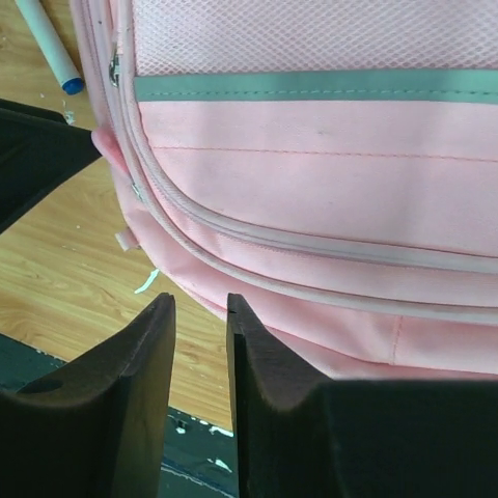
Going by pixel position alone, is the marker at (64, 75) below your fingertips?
No
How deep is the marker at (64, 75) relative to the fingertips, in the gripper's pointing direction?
8.0 inches
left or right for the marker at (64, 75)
Left
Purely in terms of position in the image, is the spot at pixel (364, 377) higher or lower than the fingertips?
Lower
